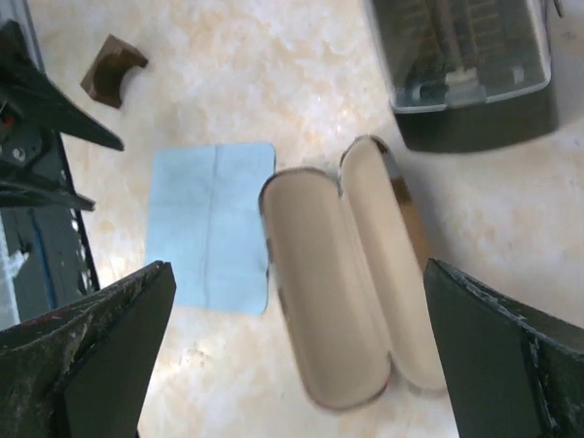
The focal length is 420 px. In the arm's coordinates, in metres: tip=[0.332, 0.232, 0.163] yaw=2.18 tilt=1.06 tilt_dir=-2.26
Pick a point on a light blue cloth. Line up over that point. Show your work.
Light blue cloth: at (204, 237)
Going straight down, the gripper lands at: (398, 269)
Gap right in the image ≈ -0.167 m
Gap up in the image ≈ 0.026 m
Image right, in the arm's axes = (cos(yaw), sin(yaw)) = (cos(2.18), sin(2.18)) = (-0.572, 0.820)
Image up, in the arm's axes = (-sin(yaw), cos(yaw)) = (-0.820, -0.572)
Move = gap right × image right + gap up × image up = -0.167 × (-0.572, 0.820) + 0.026 × (-0.820, -0.572) = (0.074, -0.152) m
Target = tip + move = (0.332, 0.232) + (0.074, -0.152) = (0.406, 0.080) m
Distance to move = √(0.074² + (-0.152)²) = 0.169 m
Lined up already (within 0.02 m)? 0.169 ≥ 0.02, so no
